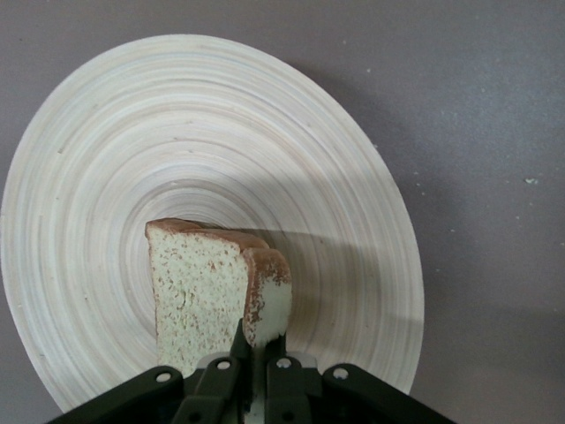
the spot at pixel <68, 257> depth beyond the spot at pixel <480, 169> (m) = 0.07
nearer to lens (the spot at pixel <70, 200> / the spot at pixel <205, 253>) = spot at pixel <205, 253>
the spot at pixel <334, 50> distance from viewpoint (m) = 0.21
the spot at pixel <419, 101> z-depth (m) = 0.20
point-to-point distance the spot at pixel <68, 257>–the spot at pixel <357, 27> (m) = 0.26
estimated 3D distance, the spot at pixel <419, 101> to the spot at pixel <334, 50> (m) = 0.06
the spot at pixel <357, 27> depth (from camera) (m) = 0.20
